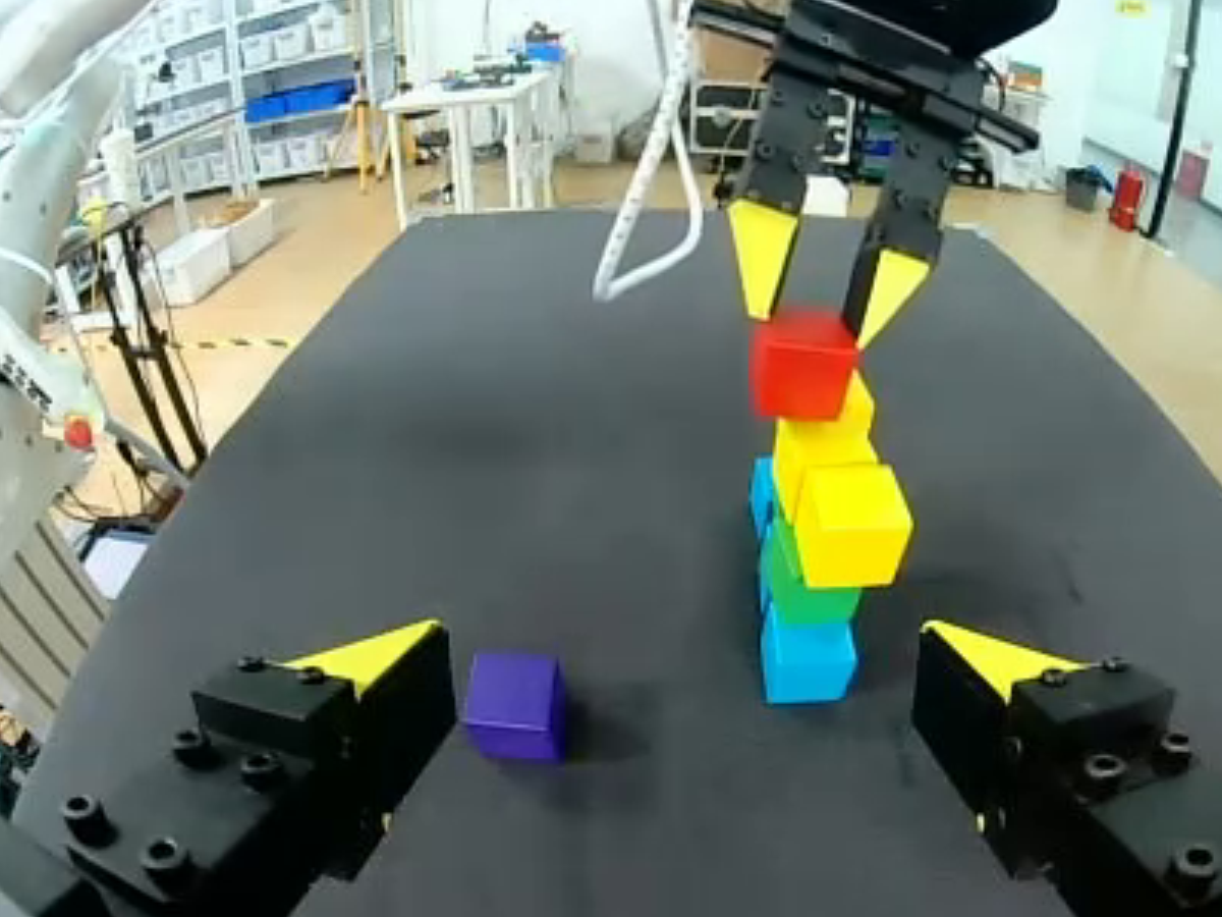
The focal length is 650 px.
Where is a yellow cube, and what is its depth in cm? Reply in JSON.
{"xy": [853, 518], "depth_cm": 19.4}
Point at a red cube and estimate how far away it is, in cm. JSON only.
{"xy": [804, 349], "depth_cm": 21.0}
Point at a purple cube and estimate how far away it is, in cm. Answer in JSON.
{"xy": [514, 710], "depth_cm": 19.1}
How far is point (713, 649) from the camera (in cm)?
25.2
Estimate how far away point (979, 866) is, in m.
0.17
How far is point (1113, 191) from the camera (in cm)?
389.7
